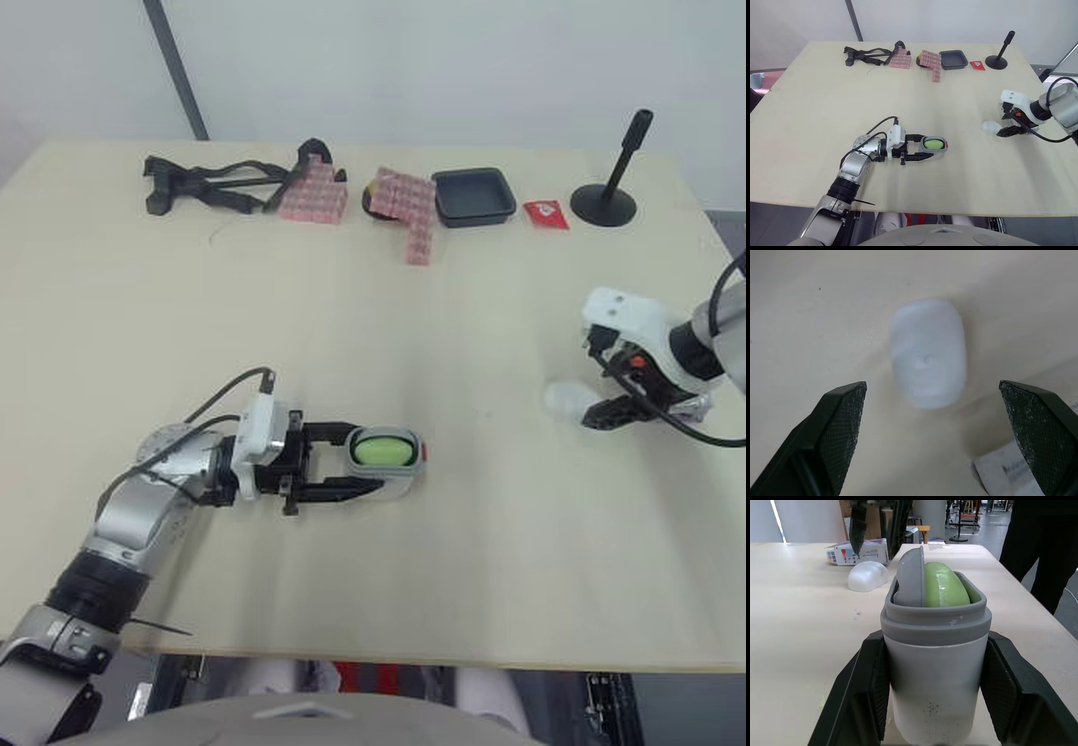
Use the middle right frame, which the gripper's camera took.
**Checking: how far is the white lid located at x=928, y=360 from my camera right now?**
119 mm

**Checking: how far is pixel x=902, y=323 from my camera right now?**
121 mm

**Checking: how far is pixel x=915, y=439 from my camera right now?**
124 mm

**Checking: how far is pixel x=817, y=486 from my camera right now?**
59 mm

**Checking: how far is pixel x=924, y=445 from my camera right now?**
125 mm

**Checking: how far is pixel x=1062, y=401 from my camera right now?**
71 mm

